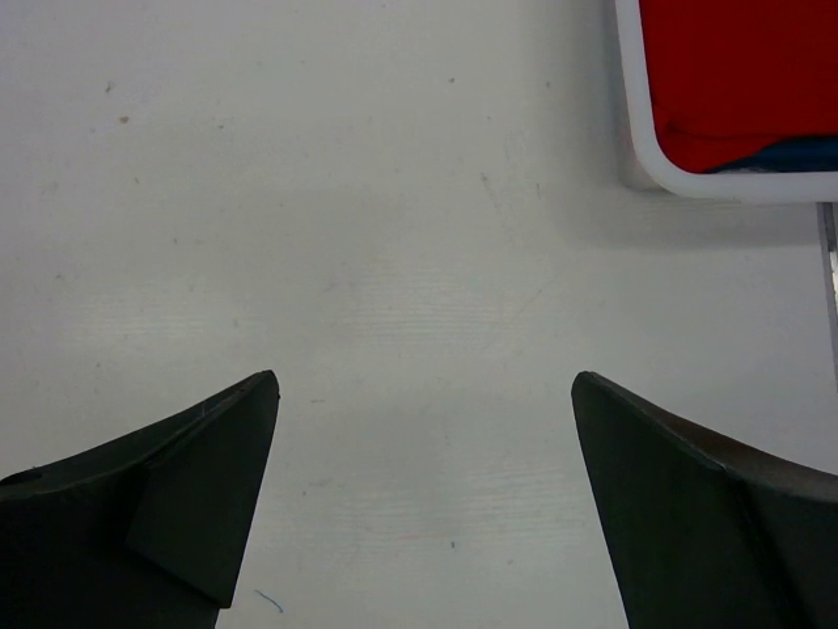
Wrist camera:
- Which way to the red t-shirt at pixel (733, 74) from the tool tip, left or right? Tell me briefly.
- Right!
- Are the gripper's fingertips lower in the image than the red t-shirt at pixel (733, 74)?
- Yes.
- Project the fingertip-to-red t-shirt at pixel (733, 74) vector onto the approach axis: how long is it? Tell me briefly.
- Approx. 28.8 centimeters.
